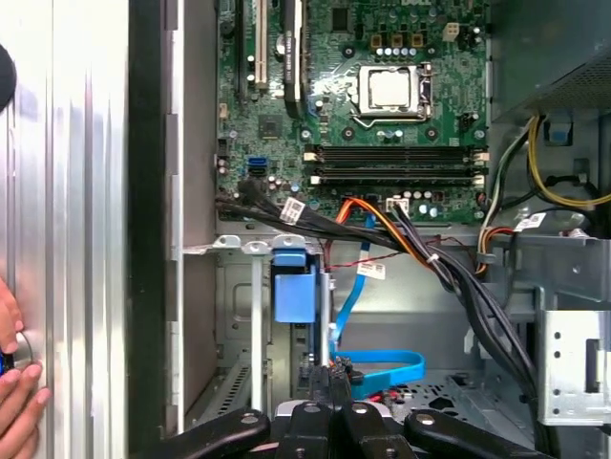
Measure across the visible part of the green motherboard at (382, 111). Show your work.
Real size: about 24.1 cm
Edge pixels: (219, 111), (485, 111)
Size in pixels = 485 - 219 = 266 px
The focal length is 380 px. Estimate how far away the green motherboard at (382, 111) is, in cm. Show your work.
Depth = focal length * real size / size in pixels = 380 * 24.1 / 266 = 34.4 cm
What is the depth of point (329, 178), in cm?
32.0
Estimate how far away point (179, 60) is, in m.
0.196
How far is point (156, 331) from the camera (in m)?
0.192
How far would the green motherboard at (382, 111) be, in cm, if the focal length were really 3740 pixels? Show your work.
Depth = focal length * real size / size in pixels = 3740 * 24.1 / 266 = 338.8 cm
